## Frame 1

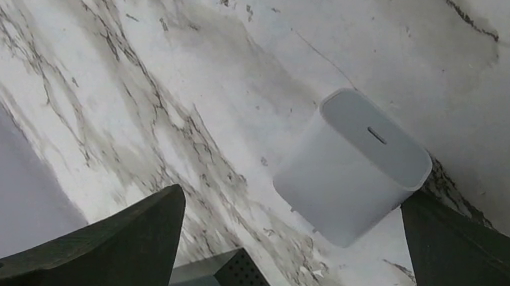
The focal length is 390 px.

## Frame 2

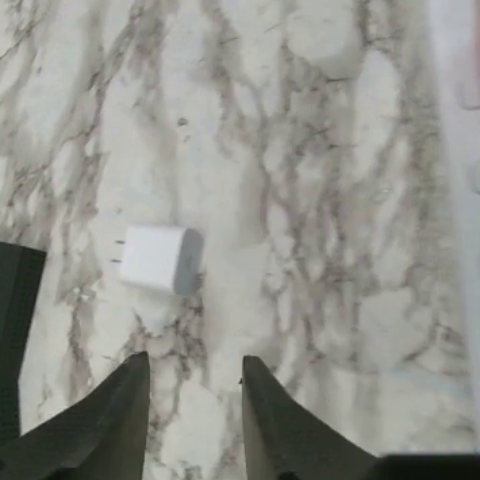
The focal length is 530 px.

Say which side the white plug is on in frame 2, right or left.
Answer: left
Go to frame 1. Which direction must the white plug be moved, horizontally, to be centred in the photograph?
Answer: left
